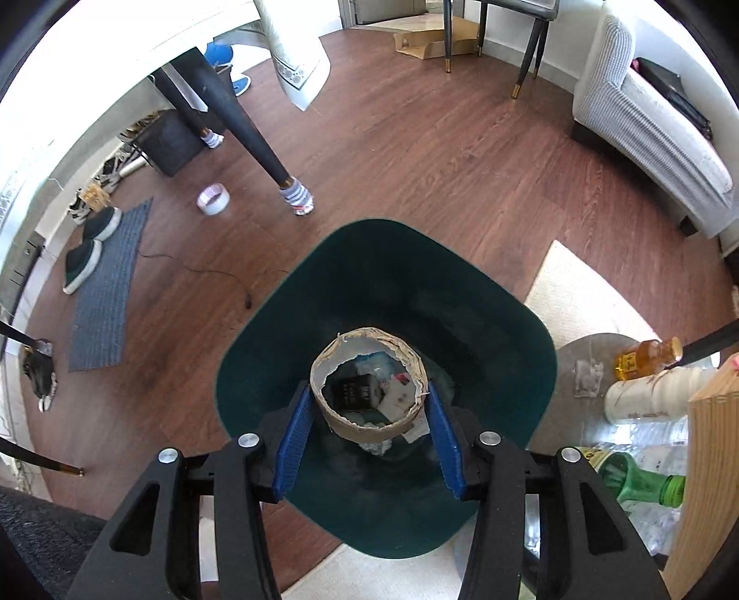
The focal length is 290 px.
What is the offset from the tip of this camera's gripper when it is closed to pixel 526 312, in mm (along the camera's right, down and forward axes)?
(119, -36, 64)

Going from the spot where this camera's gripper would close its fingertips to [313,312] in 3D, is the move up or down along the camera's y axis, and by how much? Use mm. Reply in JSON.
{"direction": "up", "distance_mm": 36}

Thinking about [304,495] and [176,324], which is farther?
[176,324]

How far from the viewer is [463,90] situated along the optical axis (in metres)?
0.753

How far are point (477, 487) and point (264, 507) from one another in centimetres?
50.1

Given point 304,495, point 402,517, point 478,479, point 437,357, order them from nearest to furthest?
point 478,479 → point 304,495 → point 402,517 → point 437,357

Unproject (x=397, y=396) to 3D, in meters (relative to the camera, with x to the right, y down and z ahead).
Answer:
(0.045, 0.133, 0.430)

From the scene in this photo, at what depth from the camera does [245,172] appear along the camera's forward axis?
66.9 centimetres

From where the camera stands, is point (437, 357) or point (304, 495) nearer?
point (304, 495)

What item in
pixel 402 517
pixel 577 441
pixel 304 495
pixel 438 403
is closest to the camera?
pixel 438 403

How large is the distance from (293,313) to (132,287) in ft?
2.246

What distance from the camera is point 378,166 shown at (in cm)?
62.5

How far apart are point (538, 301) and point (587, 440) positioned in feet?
0.940

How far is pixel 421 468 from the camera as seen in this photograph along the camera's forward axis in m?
0.367

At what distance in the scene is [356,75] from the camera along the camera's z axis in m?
0.832

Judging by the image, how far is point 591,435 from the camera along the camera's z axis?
27.4cm

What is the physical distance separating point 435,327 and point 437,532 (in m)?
0.243

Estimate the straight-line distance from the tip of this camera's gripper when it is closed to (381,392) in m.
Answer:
0.315

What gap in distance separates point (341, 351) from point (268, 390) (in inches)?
7.08

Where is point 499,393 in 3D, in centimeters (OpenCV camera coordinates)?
(13.4, 8.5, 26.3)

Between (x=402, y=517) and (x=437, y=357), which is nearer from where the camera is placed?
(x=402, y=517)

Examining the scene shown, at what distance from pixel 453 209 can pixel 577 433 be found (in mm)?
489

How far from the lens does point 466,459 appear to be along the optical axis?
0.071 metres

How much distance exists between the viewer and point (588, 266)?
0.494m

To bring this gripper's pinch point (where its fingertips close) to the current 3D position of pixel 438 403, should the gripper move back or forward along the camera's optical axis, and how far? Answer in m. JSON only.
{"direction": "back", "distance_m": 0.030}

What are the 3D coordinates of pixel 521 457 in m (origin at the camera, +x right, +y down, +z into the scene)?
(0.044, 0.042, 0.065)

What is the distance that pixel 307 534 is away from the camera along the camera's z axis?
14.81 inches
